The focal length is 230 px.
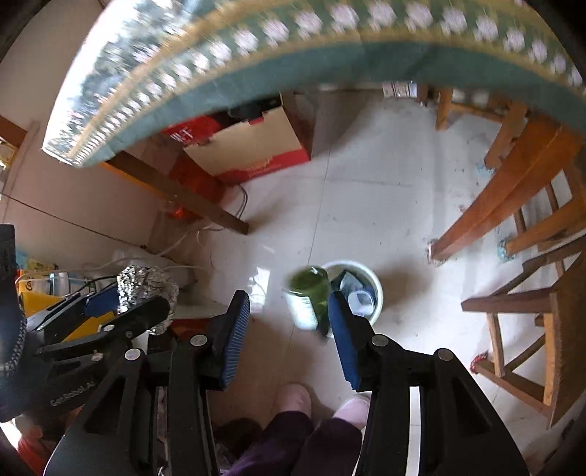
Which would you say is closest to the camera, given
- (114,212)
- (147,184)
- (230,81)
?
(230,81)

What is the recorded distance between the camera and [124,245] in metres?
0.771

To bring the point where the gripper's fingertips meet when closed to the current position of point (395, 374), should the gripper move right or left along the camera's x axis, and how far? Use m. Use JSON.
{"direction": "right", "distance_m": 0.034}

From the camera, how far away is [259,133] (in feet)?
2.051

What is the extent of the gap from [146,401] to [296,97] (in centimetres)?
114.3

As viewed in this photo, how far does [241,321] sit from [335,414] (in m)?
0.663

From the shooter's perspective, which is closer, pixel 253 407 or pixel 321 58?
pixel 321 58

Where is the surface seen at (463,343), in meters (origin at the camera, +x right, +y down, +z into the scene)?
(0.521, 0.299, 0.461)

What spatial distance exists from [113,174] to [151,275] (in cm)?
89.0

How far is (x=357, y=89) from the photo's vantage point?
2.650 feet

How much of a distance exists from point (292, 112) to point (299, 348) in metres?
0.754

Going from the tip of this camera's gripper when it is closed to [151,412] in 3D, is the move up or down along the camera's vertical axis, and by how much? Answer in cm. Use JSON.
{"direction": "down", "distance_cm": 2.1}

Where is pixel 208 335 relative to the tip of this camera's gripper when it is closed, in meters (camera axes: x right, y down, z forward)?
(-0.031, -0.001, -0.053)

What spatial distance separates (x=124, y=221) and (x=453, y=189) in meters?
1.259

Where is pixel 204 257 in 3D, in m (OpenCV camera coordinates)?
(-0.336, 0.064, 0.869)

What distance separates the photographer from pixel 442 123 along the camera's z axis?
23.16 inches

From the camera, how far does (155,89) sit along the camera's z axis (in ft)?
0.379

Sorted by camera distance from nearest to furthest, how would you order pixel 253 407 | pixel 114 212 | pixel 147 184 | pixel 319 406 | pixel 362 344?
pixel 362 344
pixel 147 184
pixel 319 406
pixel 253 407
pixel 114 212

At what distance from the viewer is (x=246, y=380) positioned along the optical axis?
678 millimetres

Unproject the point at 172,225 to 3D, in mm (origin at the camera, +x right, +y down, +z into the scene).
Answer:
(-530, -79, 948)

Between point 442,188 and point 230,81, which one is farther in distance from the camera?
point 442,188

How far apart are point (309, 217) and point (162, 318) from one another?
0.652 meters

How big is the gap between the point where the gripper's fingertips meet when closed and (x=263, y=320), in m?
0.630

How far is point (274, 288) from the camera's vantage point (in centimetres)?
72.6

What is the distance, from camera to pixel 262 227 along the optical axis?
0.802 metres

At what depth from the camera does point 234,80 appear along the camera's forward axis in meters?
0.108

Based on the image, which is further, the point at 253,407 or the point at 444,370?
the point at 253,407
